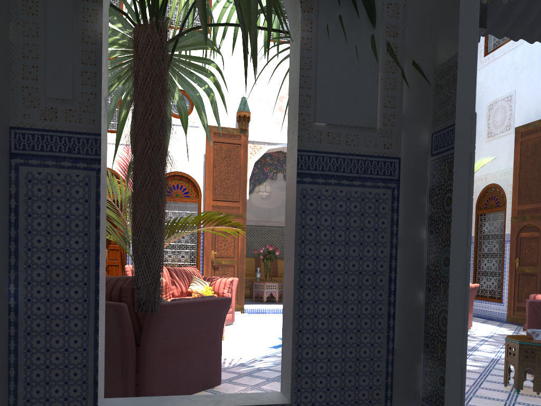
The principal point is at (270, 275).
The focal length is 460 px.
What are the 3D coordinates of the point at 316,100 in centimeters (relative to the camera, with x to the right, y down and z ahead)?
(18, -67, 177)

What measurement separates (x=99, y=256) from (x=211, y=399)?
647 mm

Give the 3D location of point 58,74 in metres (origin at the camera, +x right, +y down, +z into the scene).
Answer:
(-0.72, -0.68, 1.57)

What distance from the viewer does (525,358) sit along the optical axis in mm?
2772

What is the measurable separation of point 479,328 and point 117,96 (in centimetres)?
480

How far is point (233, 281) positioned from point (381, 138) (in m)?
3.78

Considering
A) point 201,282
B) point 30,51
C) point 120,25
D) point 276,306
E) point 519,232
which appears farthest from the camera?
point 276,306

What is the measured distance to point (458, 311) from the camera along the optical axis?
1623 millimetres

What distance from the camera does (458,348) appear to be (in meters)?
1.63

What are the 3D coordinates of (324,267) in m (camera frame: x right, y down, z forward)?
(0.21, -0.03, 1.81)

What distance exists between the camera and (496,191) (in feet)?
21.0

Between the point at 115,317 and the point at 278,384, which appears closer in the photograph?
the point at 115,317

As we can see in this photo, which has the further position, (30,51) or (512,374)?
(512,374)

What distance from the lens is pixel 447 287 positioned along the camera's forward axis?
1.76 metres

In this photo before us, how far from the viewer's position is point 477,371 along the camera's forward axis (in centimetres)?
334

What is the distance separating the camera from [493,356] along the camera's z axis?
12.8 feet

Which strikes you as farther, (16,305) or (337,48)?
(337,48)

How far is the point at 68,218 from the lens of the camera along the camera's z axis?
5.25ft

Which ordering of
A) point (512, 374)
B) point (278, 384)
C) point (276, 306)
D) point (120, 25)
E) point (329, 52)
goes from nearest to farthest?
point (329, 52), point (120, 25), point (278, 384), point (512, 374), point (276, 306)

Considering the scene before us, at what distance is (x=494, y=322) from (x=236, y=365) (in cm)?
439

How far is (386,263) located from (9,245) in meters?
1.39

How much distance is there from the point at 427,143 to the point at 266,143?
15.6 ft

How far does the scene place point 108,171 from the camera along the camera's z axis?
4.53 meters
